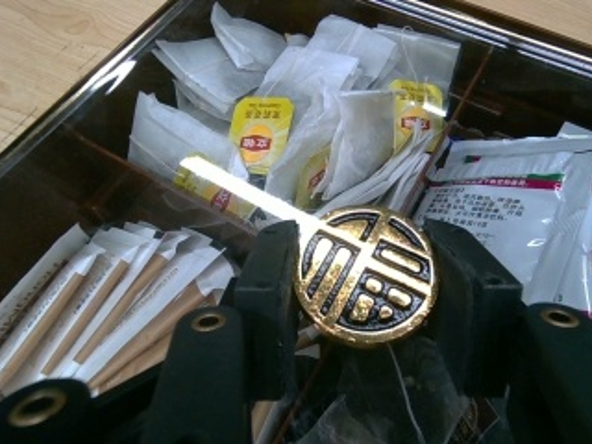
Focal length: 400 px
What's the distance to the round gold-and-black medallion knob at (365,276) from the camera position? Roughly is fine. 85 mm
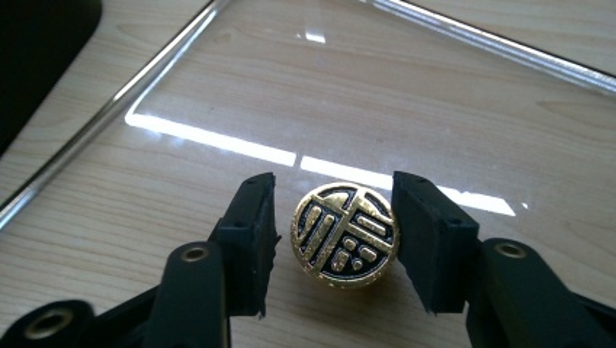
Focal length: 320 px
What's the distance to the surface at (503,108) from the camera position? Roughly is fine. 142 mm
